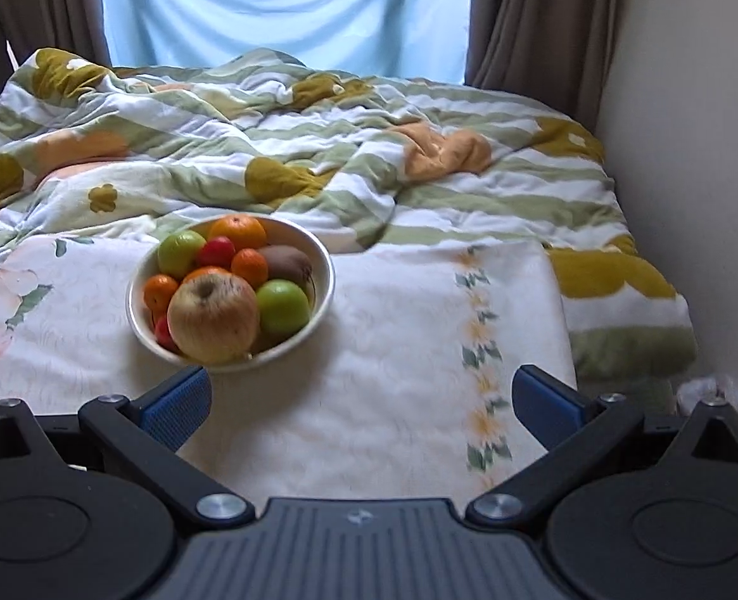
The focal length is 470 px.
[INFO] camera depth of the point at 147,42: 1378 millimeters
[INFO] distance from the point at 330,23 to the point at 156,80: 594 millimeters
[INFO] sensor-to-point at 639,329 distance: 554 millimeters
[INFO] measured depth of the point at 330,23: 1345 millimeters
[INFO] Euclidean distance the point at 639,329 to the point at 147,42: 1711 millimeters
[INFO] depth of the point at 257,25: 1349 millimeters
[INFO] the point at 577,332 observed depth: 579 millimeters
